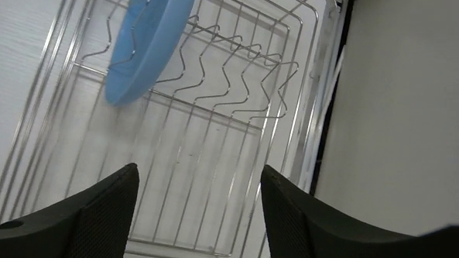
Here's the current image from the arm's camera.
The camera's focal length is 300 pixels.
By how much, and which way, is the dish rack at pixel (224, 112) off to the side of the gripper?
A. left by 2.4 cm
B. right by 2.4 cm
B

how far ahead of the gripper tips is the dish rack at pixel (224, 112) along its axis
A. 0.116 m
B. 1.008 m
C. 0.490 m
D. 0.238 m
D

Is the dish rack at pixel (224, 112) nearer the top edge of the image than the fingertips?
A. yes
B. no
A

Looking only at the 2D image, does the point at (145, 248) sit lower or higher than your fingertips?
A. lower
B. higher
A

